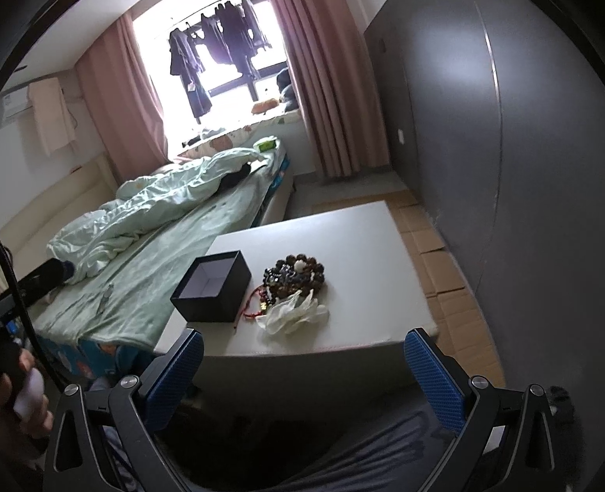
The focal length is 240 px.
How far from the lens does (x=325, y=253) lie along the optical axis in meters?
0.435

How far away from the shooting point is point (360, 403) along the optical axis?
368 mm

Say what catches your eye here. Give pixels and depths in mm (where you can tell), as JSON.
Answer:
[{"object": "bed", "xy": [151, 267], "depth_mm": 603}, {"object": "thin red cord bracelet", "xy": [254, 306]}, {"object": "low white rectangular table", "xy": [362, 243], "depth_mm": 425}, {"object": "crumpled white translucent bag", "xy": [295, 316], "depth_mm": 303}, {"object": "open black rectangular box", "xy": [212, 286]}]

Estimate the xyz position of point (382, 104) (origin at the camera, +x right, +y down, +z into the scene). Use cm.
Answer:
(60.8, -109.5, 154.8)

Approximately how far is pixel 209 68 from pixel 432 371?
3238mm

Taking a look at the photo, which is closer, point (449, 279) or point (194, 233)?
point (194, 233)

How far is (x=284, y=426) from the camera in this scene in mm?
489

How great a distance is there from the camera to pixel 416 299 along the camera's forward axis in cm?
28.6

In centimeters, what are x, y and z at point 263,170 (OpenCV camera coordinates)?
(-19.8, -39.0, 119.3)

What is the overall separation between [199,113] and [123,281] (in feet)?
7.013

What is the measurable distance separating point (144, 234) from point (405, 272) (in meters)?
1.047

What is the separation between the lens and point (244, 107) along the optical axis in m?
2.425

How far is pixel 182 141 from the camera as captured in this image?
2336mm

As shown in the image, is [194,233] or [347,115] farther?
[347,115]

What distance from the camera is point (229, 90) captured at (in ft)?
7.897

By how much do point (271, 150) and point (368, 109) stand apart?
0.801 m

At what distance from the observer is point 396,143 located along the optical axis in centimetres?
150.8

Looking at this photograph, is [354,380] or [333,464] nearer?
[333,464]
